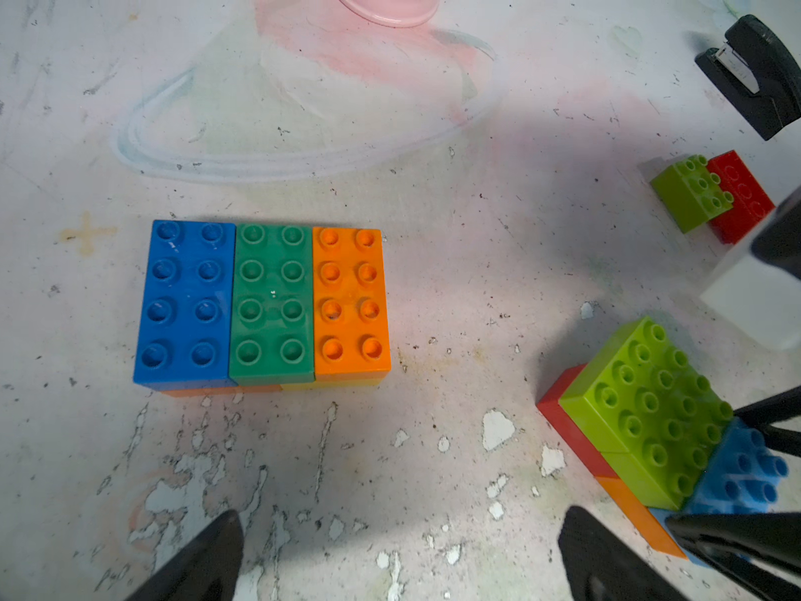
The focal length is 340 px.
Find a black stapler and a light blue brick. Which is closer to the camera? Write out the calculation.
Black stapler: at (759, 73), depth ≈ 30.4 cm
Light blue brick: at (738, 469), depth ≈ 15.1 cm
Comparison: 15.1 < 30.4
Closer to the camera: light blue brick
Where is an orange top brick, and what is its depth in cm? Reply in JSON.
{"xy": [351, 302], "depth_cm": 14.7}
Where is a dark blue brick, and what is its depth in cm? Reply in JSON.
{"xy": [184, 302], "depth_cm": 13.3}
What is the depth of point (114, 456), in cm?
14.6
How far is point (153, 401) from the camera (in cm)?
15.5
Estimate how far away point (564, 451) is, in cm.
18.8
